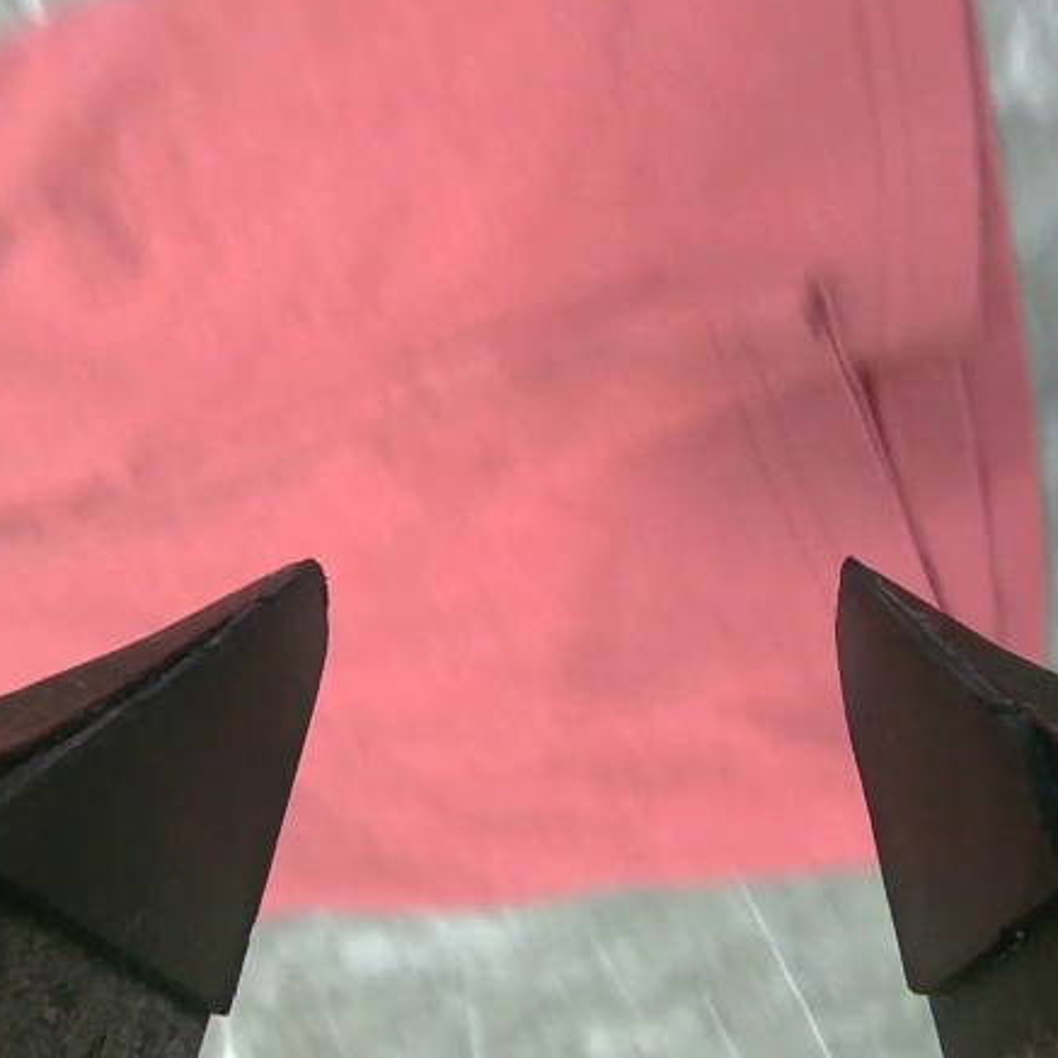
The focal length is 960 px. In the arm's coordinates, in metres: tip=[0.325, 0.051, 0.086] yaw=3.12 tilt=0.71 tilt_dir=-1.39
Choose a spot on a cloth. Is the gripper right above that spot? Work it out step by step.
Cloth: at (524, 260)
Where the gripper would land: (647, 493)
Offset right in the picture ≈ -0.029 m
Offset up in the picture ≈ 0.053 m
Picture right, in the arm's axes = (cos(yaw), sin(yaw)) = (cos(3.12), sin(3.12)) = (-1.000, 0.022)
Picture up, in the arm's axes = (-sin(yaw), cos(yaw)) = (-0.022, -1.000)
Move = offset right · picture right + offset up · picture up = -0.029 · (-1.000, 0.022) + 0.053 · (-0.022, -1.000) = (0.028, -0.054) m
New position = tip + move = (0.325, 0.051) + (0.028, -0.054) = (0.353, -0.003) m
Length of the move = √(0.028² + (-0.054)²) = 0.061 m
Lined up (within 0.02 m)? 0.061 ≥ 0.02, so no
